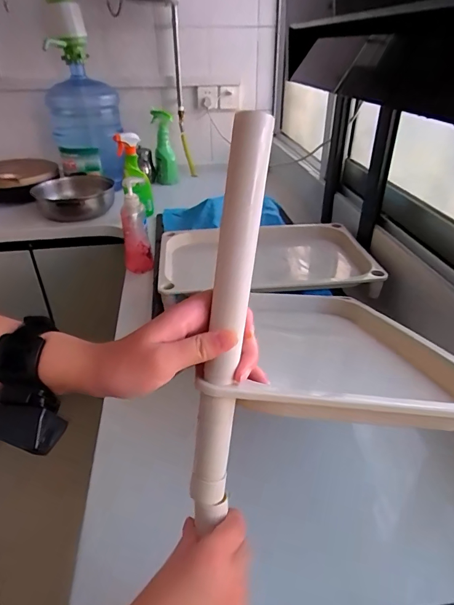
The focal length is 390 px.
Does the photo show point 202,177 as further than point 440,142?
Yes

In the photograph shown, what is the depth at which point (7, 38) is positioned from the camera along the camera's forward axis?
51.56 inches

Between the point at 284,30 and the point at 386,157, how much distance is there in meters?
0.56

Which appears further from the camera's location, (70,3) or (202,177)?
(202,177)

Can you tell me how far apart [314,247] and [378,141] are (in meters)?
0.27

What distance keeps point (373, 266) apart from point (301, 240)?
8.34 inches

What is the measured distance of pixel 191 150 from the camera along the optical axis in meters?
1.64

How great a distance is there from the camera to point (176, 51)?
1.36m

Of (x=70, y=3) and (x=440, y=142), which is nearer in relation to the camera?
(x=440, y=142)

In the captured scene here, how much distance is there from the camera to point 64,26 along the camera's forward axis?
1246 mm

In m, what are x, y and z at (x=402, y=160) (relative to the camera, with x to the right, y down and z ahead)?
(0.363, -0.296, 0.817)

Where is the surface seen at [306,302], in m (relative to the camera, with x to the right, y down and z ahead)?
(0.144, 0.001, 0.715)

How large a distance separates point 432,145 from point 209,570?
0.77m

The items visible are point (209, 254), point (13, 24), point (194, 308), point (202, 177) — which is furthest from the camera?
point (202, 177)

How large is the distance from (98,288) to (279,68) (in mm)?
927

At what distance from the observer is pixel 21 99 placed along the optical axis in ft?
4.52

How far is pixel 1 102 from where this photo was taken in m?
1.40

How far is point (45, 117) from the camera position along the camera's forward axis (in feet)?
4.50

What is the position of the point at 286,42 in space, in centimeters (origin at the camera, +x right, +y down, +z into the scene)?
(17.3, -74.8, 113.2)

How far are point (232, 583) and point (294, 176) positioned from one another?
1198mm

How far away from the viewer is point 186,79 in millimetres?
1521

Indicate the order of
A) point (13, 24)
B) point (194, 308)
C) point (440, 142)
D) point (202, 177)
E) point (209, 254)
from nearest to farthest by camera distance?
point (194, 308)
point (440, 142)
point (209, 254)
point (13, 24)
point (202, 177)

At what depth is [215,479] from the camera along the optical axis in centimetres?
30.7
